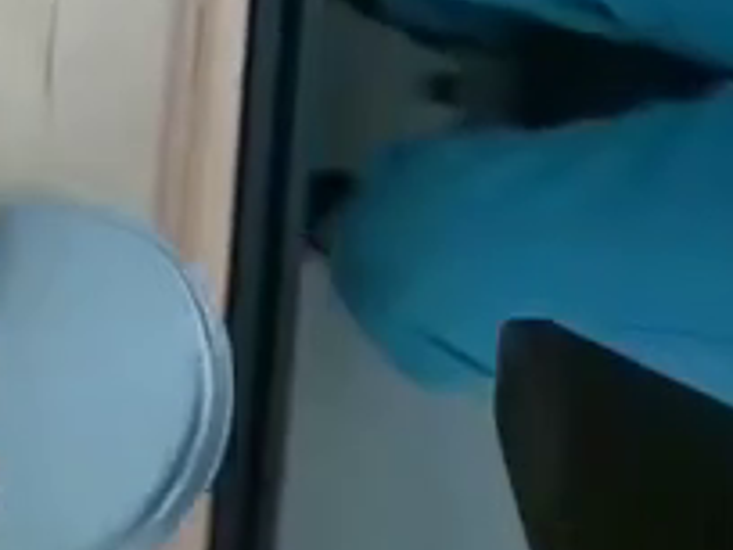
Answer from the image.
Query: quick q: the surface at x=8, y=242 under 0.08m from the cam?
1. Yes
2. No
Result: 2
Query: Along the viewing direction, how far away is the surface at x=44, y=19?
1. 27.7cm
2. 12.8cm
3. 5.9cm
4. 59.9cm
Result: 1
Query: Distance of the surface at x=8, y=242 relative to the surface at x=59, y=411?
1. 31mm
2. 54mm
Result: 1
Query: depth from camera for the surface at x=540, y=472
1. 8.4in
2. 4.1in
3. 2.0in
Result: 2
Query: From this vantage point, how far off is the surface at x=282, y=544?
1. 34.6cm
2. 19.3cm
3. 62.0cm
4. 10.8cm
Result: 1
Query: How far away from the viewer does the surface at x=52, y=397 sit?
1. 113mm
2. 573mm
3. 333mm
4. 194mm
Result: 4
